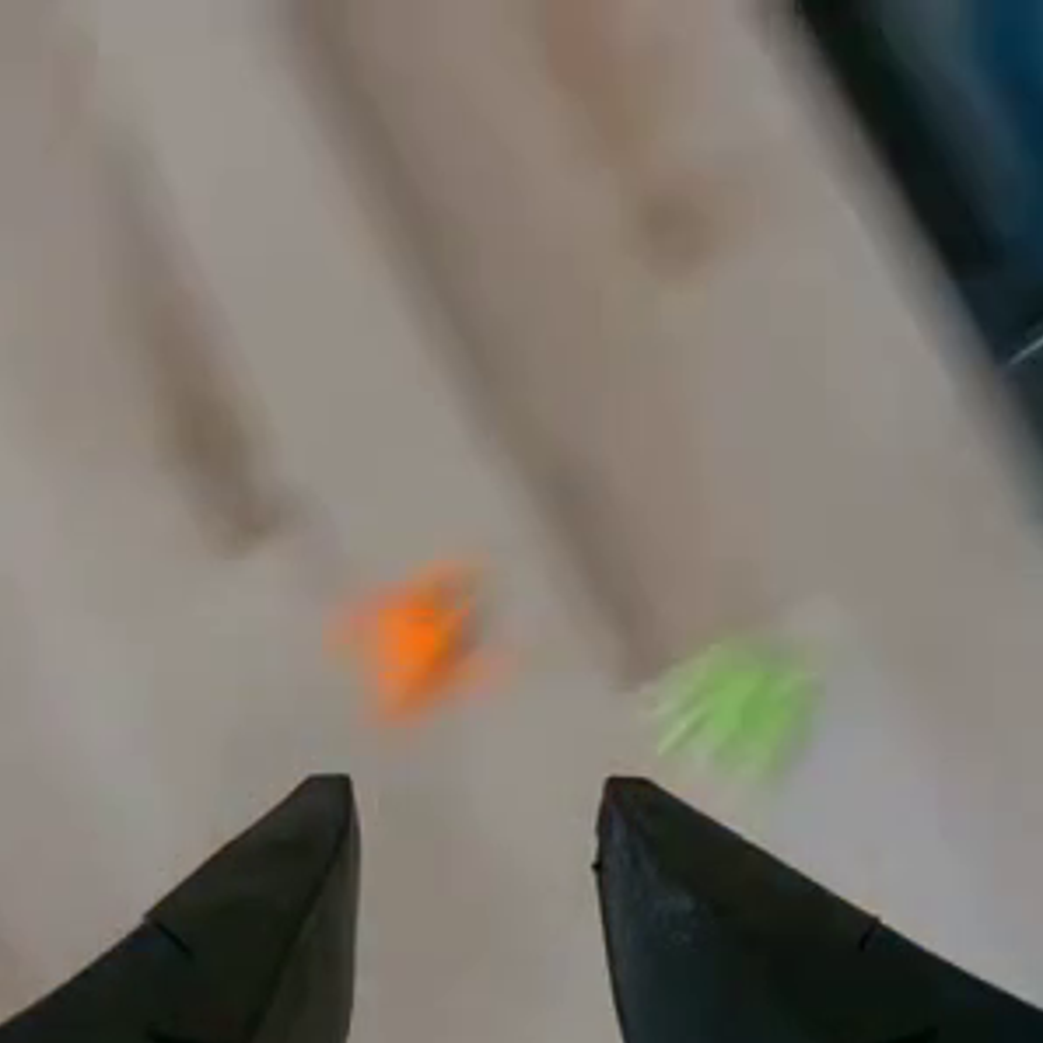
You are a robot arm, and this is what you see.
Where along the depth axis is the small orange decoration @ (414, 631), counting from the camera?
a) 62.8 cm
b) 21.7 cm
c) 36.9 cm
b)
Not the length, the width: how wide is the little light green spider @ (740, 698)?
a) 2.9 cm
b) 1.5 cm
a)
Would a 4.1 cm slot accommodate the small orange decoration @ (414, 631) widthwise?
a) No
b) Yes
b)
